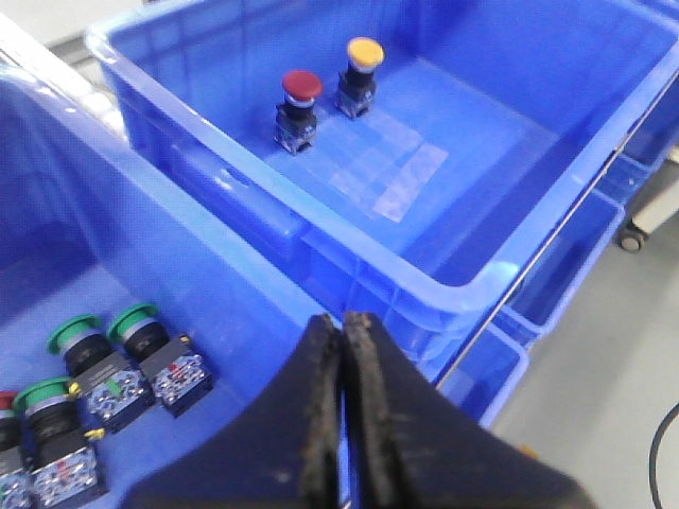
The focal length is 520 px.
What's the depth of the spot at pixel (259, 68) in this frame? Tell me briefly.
19.4 inches from the camera.

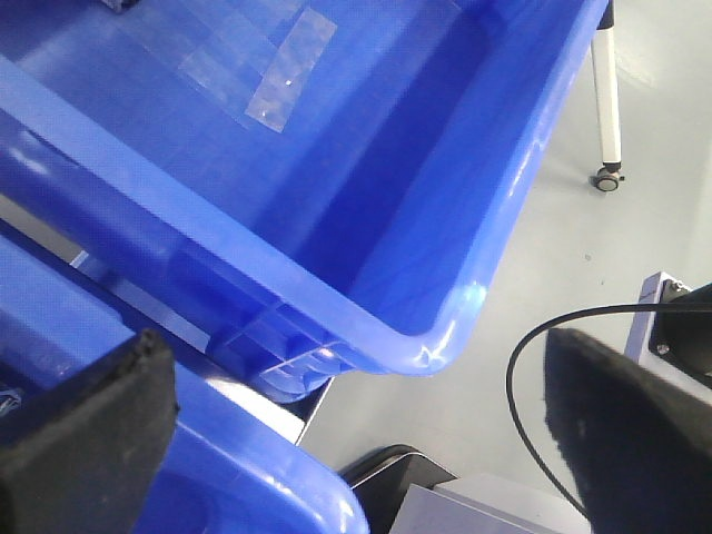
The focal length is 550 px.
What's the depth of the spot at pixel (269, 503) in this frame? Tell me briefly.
7.4 inches from the camera.

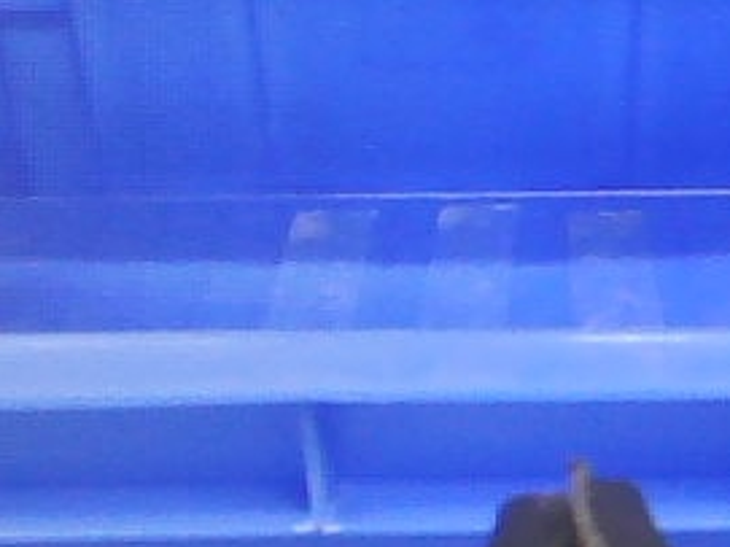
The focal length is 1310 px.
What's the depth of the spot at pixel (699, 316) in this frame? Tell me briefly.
16.4 inches from the camera.

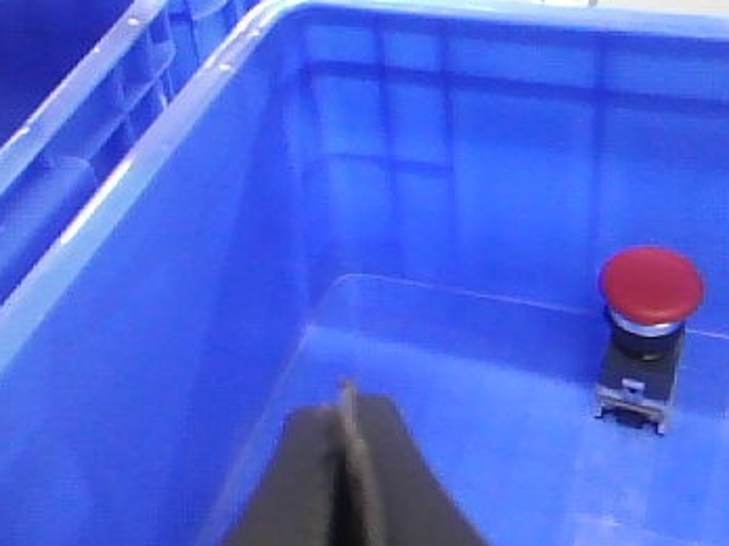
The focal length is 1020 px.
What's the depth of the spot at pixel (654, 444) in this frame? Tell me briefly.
16.5 inches from the camera.

